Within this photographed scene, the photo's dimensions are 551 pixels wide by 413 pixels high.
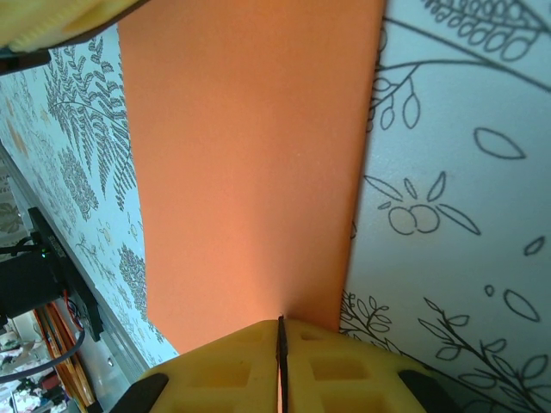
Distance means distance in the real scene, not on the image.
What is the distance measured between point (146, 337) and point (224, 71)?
0.659 ft

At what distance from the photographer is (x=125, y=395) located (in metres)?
0.056

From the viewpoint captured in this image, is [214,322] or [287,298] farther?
[214,322]

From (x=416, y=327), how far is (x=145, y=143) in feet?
0.341

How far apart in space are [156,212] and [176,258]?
20mm

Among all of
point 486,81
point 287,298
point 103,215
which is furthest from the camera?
point 103,215

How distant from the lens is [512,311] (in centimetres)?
4.9

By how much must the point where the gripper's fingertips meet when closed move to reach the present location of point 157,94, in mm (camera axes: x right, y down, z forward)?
(-38, -70, 10)

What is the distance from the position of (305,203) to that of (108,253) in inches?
7.61

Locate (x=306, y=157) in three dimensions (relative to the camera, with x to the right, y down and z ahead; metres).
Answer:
(0.006, -0.010, 0.068)

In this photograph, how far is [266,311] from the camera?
0.097 meters

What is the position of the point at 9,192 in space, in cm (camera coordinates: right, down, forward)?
(-49.5, -2.6, 61.1)

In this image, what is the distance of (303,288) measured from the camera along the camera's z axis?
8.1 cm

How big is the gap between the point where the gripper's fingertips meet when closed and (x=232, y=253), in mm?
27

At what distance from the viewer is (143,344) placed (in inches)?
9.32

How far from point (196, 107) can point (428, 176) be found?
2.48 inches

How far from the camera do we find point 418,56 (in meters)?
0.047

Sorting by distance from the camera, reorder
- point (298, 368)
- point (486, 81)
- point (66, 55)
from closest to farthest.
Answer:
point (486, 81), point (298, 368), point (66, 55)

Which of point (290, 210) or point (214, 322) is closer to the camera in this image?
point (290, 210)

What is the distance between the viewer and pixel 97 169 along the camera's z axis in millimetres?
177

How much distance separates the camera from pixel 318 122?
0.206ft

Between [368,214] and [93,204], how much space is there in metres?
0.199

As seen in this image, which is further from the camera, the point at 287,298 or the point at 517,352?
the point at 287,298

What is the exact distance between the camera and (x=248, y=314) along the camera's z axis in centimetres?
10.5

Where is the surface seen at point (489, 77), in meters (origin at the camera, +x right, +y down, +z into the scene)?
(0.027, -0.016, 0.042)

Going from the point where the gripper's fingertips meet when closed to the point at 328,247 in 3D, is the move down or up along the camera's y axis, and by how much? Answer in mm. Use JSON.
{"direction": "up", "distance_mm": 27}

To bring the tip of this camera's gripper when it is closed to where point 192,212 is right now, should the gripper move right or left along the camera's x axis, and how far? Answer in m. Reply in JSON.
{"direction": "left", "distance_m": 0.029}
